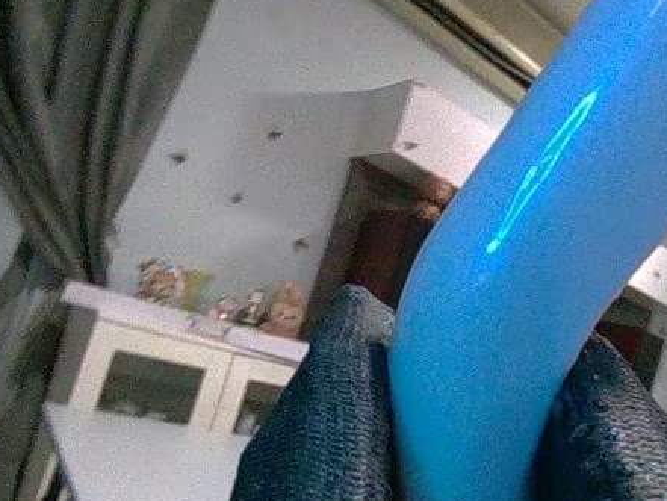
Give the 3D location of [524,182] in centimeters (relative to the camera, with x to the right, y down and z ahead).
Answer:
(2.1, -0.7, 6.6)

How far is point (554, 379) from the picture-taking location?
66 millimetres

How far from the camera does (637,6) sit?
2.52 inches

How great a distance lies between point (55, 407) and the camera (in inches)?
41.85

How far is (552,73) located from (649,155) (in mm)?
15

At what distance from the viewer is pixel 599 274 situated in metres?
0.065

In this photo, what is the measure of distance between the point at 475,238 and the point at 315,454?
0.029 m

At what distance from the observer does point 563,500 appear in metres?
0.060

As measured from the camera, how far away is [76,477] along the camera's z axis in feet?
2.775

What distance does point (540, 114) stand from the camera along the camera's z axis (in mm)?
69

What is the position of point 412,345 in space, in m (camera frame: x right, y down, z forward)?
(0.009, 0.011, 0.070)

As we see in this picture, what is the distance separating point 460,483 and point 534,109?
0.044 m

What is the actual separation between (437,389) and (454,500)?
0.041ft

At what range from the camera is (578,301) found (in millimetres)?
65

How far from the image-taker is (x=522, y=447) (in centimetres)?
6.6

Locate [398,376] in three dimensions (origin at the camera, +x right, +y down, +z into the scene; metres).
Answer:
(0.008, 0.015, 0.070)

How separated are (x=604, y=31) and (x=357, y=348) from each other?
0.046 metres
